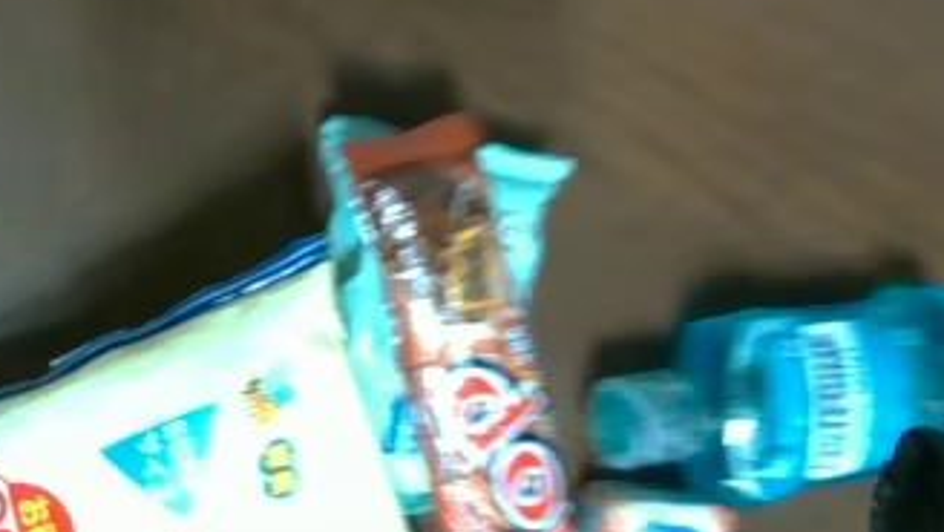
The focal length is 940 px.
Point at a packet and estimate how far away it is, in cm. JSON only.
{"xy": [421, 179], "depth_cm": 28.0}
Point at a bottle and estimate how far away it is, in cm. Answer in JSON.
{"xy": [784, 404], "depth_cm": 33.4}
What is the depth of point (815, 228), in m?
0.393
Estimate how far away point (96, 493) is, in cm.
24.1
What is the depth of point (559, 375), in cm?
34.4
